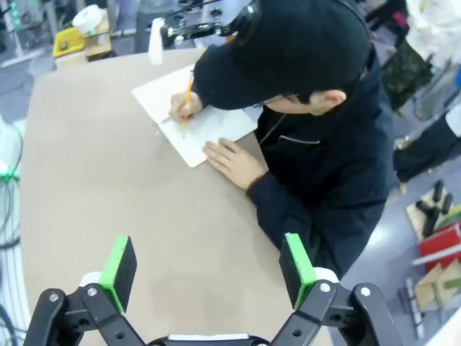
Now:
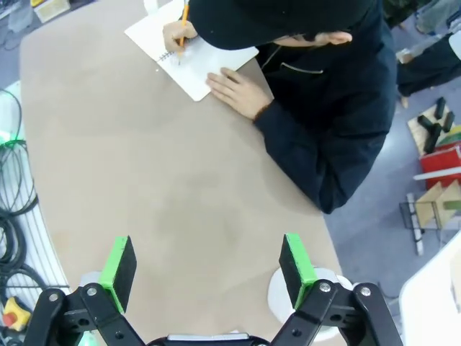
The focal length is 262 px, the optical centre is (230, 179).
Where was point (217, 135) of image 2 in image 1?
[209, 203]
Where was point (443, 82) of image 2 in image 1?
[441, 162]
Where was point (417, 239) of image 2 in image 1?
[417, 323]
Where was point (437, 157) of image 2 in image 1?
[436, 239]
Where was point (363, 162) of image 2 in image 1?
[359, 233]
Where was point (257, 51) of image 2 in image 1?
[256, 126]
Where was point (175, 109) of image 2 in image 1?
[169, 173]
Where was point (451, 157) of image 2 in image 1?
[451, 237]
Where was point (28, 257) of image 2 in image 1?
[1, 294]
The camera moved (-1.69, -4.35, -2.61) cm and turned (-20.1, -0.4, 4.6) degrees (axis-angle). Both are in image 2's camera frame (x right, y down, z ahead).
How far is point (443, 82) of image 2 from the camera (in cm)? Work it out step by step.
Same point in image 1: (441, 162)
Lens distortion: too large to triangulate
Estimated depth ≈ 126.2 cm
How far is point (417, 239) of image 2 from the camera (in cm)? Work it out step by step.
Same point in image 1: (417, 323)
Lens distortion: too large to triangulate
Estimated depth ≈ 163.2 cm
